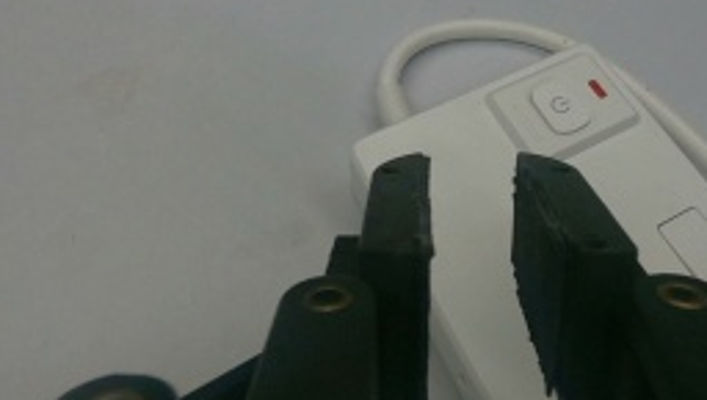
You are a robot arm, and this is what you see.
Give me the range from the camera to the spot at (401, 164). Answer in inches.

4.3 inches.

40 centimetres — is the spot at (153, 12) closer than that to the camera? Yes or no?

Yes.

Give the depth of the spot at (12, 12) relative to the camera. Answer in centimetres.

23.2 centimetres.

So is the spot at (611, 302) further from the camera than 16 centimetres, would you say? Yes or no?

No.

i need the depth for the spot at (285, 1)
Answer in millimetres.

227 millimetres.

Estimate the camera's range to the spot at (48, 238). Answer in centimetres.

19.0 centimetres.

